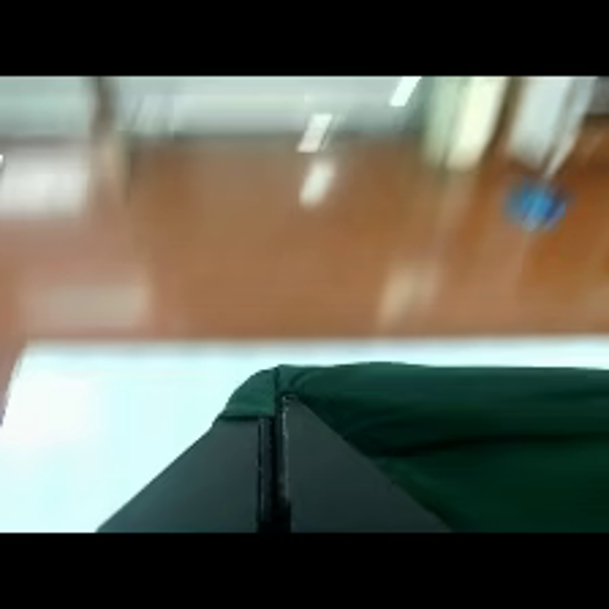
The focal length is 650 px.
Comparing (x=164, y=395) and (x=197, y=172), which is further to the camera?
(x=197, y=172)

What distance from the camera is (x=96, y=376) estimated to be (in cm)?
86.9

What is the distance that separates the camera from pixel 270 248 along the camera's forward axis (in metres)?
1.065

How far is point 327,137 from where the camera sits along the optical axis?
1.309 m

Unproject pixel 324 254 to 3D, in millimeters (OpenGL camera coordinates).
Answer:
(66, 99, -1057)

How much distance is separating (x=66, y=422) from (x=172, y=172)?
567 millimetres

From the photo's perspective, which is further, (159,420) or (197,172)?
(197,172)

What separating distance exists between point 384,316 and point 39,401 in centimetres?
48.9

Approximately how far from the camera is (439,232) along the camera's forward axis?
110.2cm

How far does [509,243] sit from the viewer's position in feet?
3.562

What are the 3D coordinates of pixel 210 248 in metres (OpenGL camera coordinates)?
(-0.119, 0.108, -1.063)

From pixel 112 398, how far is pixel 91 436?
0.200 feet

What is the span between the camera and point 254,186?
118.8cm

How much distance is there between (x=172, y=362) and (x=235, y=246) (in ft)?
0.862

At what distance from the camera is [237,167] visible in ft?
4.033

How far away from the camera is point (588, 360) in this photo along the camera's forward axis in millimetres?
907

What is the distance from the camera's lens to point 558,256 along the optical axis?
1.064 meters

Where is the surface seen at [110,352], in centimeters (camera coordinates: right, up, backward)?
(-23.9, -5.1, -90.0)

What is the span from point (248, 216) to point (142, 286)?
0.239m

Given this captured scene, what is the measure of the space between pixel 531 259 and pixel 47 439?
77.6cm

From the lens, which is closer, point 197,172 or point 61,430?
point 61,430
